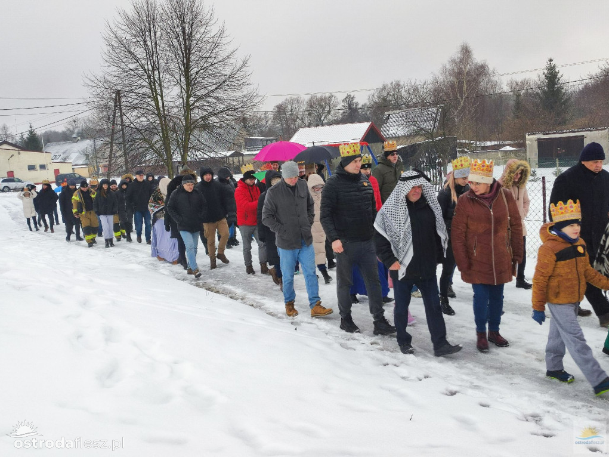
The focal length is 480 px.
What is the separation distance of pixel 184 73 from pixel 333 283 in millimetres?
19326

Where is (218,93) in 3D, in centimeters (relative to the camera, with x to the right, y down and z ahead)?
(-440, -687, 2420)

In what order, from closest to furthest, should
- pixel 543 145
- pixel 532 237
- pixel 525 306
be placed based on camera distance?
pixel 525 306, pixel 532 237, pixel 543 145

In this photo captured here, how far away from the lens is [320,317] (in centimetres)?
624

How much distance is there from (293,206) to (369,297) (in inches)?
64.2

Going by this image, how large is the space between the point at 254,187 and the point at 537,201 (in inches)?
469

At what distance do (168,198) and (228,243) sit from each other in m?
3.01

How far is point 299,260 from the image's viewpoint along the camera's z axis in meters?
6.51

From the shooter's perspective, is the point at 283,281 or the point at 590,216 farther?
the point at 283,281

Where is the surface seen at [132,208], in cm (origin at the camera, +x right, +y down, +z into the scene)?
(-489, -57, 1352)

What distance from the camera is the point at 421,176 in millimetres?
4716

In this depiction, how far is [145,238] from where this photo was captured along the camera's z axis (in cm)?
1383

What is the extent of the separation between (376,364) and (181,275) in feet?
18.6

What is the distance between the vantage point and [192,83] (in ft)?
78.6

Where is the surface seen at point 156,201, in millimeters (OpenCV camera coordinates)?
(-3461, -620, 11123)

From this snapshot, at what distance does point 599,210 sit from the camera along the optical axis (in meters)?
5.21

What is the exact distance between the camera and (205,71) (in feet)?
78.5

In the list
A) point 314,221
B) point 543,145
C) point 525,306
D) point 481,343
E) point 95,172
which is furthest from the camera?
point 95,172

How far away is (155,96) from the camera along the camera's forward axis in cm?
2428

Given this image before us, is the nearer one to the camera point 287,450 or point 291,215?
point 287,450

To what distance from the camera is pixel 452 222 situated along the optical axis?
481 cm

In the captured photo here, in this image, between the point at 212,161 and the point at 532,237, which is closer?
the point at 532,237

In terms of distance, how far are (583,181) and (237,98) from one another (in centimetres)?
2105
